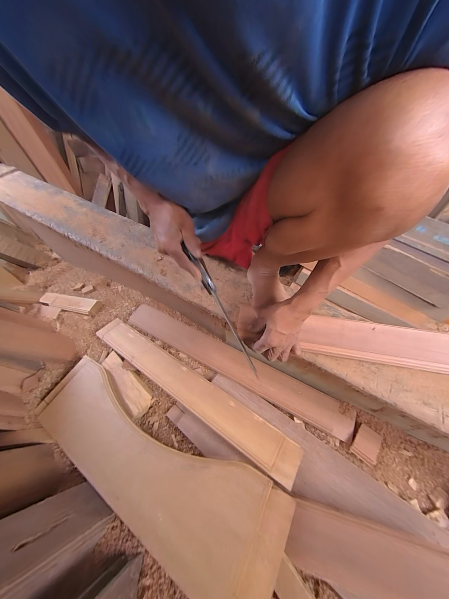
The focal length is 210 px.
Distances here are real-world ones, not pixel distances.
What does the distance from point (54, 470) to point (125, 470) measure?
20.0 cm

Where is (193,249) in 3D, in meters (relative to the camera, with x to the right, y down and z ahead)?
(-0.059, -0.096, 0.409)

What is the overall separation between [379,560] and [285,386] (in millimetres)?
327

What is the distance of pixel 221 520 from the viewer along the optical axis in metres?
0.385

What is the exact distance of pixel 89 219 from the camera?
79.2 cm

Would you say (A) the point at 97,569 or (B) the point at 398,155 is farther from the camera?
(A) the point at 97,569

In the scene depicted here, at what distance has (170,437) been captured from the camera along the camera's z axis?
581 millimetres

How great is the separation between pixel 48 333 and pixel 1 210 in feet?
4.005

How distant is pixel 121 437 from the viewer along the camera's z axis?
525 mm

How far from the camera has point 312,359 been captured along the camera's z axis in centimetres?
47.4

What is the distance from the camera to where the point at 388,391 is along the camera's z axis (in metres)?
0.433

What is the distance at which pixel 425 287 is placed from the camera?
95.3cm

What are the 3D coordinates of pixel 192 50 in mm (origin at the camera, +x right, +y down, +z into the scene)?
(-25, -192, 163)

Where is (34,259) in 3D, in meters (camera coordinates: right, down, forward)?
(-1.177, -0.248, 1.312)

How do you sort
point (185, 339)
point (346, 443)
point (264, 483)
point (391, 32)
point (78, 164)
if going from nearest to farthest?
1. point (391, 32)
2. point (264, 483)
3. point (346, 443)
4. point (185, 339)
5. point (78, 164)

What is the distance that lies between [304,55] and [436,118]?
10.5 centimetres

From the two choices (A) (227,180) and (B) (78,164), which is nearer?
(A) (227,180)

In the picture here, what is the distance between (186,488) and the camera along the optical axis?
433 mm

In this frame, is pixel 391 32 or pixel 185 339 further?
pixel 185 339

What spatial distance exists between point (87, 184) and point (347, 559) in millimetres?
2596

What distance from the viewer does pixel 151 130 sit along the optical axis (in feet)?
0.784

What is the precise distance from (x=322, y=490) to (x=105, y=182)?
206.7 cm

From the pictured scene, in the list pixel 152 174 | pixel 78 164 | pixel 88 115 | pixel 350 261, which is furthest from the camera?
pixel 78 164
